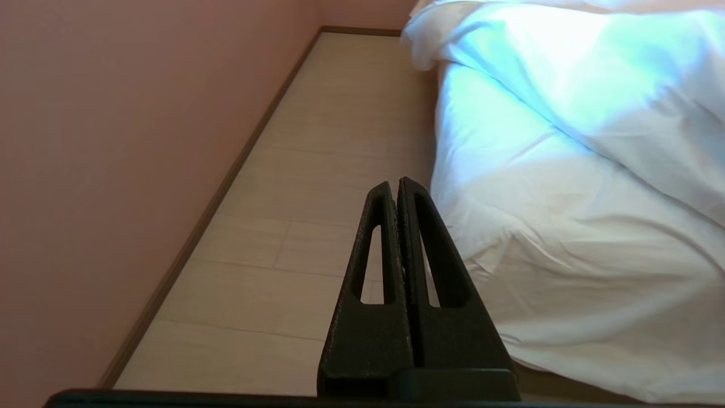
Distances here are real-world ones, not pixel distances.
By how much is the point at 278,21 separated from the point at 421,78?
2.494 ft

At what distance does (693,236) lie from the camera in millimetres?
442

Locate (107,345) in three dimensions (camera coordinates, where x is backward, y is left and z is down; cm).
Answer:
(-80.9, 56.5, 29.9)

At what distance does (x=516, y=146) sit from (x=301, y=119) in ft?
3.988

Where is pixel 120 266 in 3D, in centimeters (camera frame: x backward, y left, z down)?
(-82.1, 54.5, 12.5)

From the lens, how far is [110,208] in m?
0.774

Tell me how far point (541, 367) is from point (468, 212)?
277 millimetres

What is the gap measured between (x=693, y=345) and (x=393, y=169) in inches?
39.64

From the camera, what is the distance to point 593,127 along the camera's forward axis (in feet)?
1.706

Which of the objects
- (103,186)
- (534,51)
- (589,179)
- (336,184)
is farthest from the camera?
(336,184)

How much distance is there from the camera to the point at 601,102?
53.4 centimetres

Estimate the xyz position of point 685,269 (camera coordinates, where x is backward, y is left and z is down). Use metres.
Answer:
(-0.448, -0.391, 0.072)

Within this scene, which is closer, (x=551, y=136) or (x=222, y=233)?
(x=551, y=136)

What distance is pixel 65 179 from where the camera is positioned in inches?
26.16

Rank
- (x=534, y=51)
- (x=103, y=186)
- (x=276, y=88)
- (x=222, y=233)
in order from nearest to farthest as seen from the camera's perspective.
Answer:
(x=534, y=51)
(x=103, y=186)
(x=222, y=233)
(x=276, y=88)

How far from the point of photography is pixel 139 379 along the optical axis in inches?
32.94

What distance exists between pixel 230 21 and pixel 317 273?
2.817 ft

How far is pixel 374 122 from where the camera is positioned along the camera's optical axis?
162.8cm

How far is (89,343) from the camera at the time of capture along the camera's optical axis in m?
0.758

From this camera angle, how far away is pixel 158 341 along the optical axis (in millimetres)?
898

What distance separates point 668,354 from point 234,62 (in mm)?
1343

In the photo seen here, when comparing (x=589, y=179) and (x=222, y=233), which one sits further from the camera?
(x=222, y=233)

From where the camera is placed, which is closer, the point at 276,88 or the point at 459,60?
the point at 459,60
